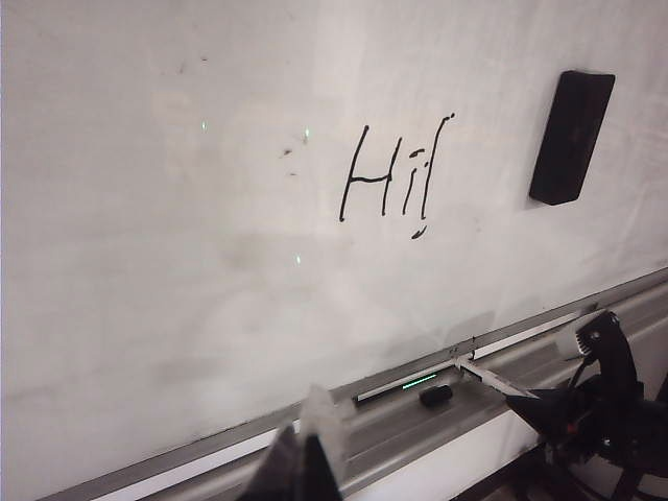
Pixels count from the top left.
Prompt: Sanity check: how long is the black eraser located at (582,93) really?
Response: 127 mm

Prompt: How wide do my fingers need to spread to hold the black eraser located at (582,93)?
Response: 51 mm

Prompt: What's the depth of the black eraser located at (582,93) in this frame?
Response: 438 mm

